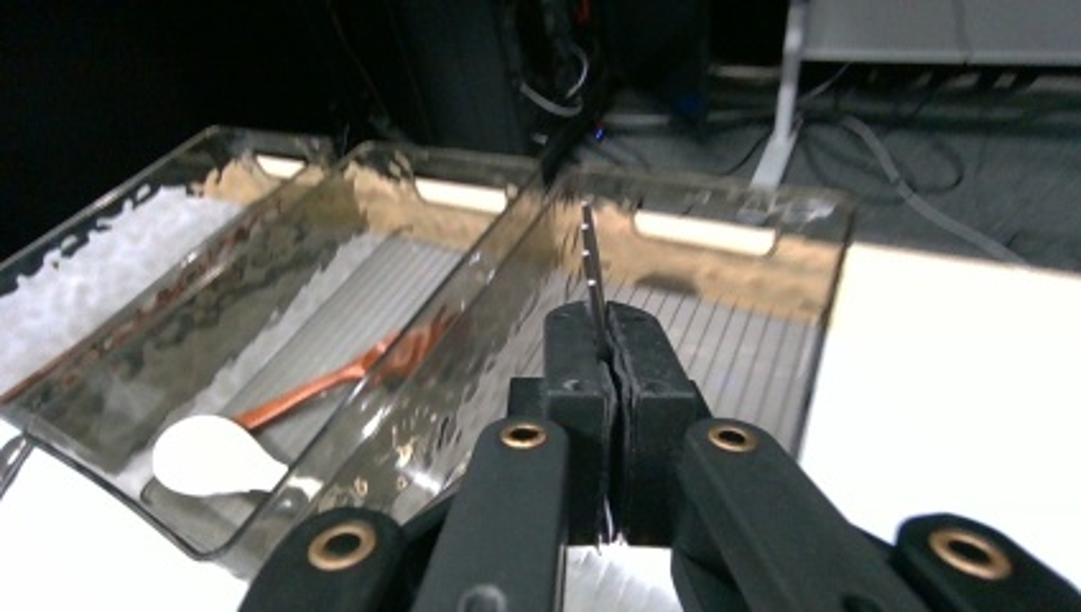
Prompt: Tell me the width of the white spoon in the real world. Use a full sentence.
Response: Side to side, the width of the white spoon is about 6.2 centimeters.

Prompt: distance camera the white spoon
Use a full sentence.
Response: Measured from the camera, the white spoon is 30.0 centimeters away.

